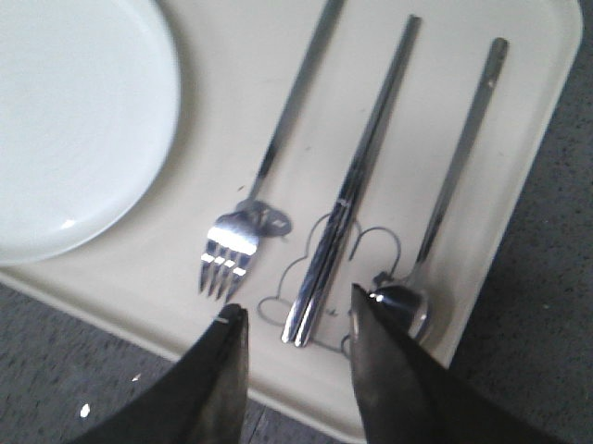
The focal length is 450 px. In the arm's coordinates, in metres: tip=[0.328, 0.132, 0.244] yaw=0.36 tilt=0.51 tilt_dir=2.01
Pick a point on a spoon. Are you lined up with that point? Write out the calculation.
Spoon: at (406, 301)
Spot straight below the gripper: (315, 306)
Offset right in the picture ≈ 0.045 m
Offset up in the picture ≈ 0.003 m
Picture right, in the arm's axes = (cos(yaw), sin(yaw)) = (cos(0.36), sin(0.36)) = (0.936, 0.352)
Picture up, in the arm's axes = (-sin(yaw), cos(yaw)) = (-0.352, 0.936)
Move = offset right × picture right + offset up × picture up = 0.045 × (0.936, 0.352) + 0.003 × (-0.352, 0.936) = (0.041, 0.019) m
Target = tip + move = (0.328, 0.132) + (0.041, 0.019) = (0.369, 0.151) m
Distance to move = √(0.041² + 0.019²) = 0.045 m
Lined up (within 0.02 m)? 0.045 ≥ 0.02, so no
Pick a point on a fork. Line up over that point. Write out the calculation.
Fork: at (233, 235)
Spot straight below the gripper: (315, 306)
Offset right in the picture ≈ -0.042 m
Offset up in the picture ≈ 0.038 m
Picture right, in the arm's axes = (cos(yaw), sin(yaw)) = (cos(0.36), sin(0.36)) = (0.936, 0.352)
Picture up, in the arm's axes = (-sin(yaw), cos(yaw)) = (-0.352, 0.936)
Move = offset right × picture right + offset up × picture up = -0.042 × (0.936, 0.352) + 0.038 × (-0.352, 0.936) = (-0.053, 0.021) m
Target = tip + move = (0.328, 0.132) + (-0.053, 0.021) = (0.275, 0.153) m
Distance to move = √((-0.053)² + 0.021²) = 0.057 m
Lined up to begin with (within 0.02 m)? 0.057 ≥ 0.02, so no
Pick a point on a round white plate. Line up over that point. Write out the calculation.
Round white plate: at (89, 69)
Spot straight below the gripper: (315, 306)
Offset right in the picture ≈ -0.118 m
Offset up in the picture ≈ 0.130 m
Picture right, in the arm's axes = (cos(yaw), sin(yaw)) = (cos(0.36), sin(0.36)) = (0.936, 0.352)
Picture up, in the arm's axes = (-sin(yaw), cos(yaw)) = (-0.352, 0.936)
Move = offset right × picture right + offset up × picture up = -0.118 × (0.936, 0.352) + 0.130 × (-0.352, 0.936) = (-0.156, 0.080) m
Target = tip + move = (0.328, 0.132) + (-0.156, 0.080) = (0.172, 0.212) m
Distance to move = √((-0.156)² + 0.080²) = 0.175 m
Lined up to begin with (within 0.02 m)? 0.175 ≥ 0.02, so no
